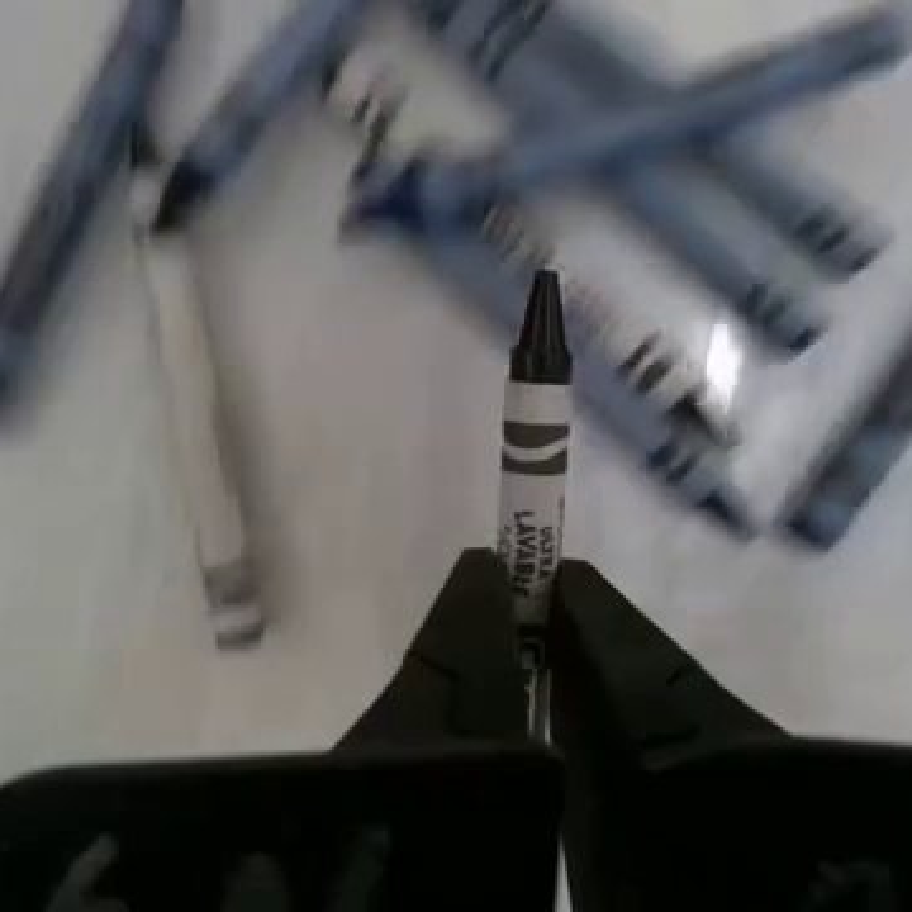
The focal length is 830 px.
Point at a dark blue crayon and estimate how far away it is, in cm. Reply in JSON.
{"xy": [419, 191], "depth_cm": 12.9}
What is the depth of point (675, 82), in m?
0.135
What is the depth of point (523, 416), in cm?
9.4
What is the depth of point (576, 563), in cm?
10.1
